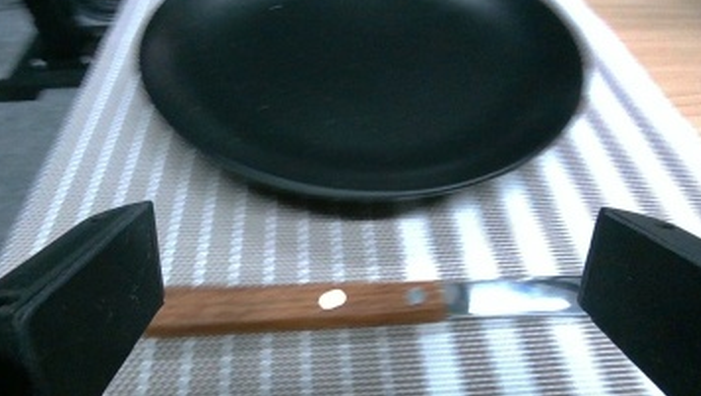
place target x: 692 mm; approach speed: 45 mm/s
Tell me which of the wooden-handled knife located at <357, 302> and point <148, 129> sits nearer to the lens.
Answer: It looks like the wooden-handled knife located at <357, 302> is nearer.
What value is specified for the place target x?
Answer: The place target x is specified as 692 mm.
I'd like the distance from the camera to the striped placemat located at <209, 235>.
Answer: About 16.2cm.
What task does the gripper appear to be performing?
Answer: The gripper appears to be positioned to handle the utensil lying in front of the dark dish.
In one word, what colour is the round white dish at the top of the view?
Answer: Black
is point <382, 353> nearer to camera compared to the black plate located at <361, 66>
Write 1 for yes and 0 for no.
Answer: 1
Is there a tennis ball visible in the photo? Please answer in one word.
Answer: No
